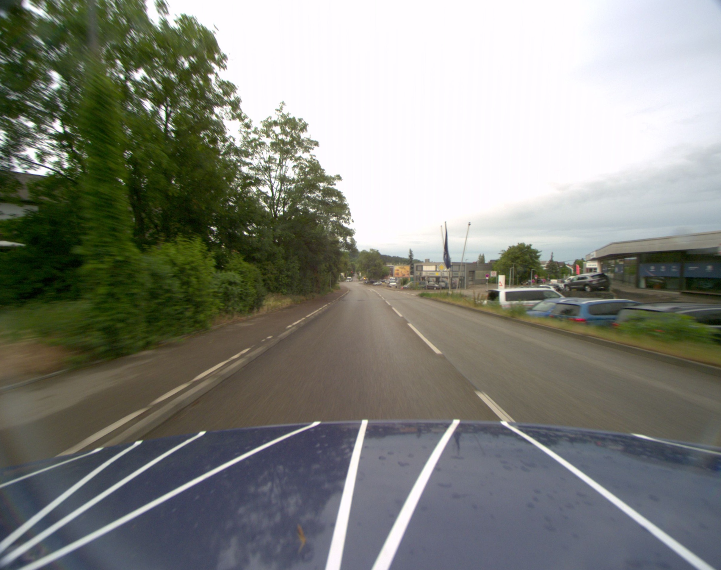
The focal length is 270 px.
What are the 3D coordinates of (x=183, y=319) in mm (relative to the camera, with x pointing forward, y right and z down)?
(7091, -4567, 895)

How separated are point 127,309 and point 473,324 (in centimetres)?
947

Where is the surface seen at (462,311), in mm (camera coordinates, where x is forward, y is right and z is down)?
(13184, 5030, 1294)

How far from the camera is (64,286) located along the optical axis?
1213cm

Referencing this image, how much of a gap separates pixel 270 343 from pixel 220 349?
1.16 metres

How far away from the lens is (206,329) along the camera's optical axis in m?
8.19

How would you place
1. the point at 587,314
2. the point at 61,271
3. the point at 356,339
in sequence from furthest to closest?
the point at 61,271 → the point at 587,314 → the point at 356,339

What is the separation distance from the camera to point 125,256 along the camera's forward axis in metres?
5.27

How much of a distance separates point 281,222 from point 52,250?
478 inches

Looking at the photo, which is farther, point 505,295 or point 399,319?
point 505,295

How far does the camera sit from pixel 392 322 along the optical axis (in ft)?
33.9

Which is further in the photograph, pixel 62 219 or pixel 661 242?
pixel 661 242

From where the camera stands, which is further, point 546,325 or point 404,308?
point 404,308

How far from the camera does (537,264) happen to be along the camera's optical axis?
76247 mm

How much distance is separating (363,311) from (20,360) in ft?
39.4

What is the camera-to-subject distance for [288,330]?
9.19 metres

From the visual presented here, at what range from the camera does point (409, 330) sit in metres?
8.59

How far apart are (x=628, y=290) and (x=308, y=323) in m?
26.7

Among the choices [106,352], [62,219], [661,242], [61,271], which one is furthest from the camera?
[661,242]

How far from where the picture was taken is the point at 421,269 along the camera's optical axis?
67.9m

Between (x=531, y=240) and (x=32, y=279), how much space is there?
91.2m

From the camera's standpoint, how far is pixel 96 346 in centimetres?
476

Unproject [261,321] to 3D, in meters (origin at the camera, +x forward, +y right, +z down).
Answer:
(11.03, -4.00, 1.49)
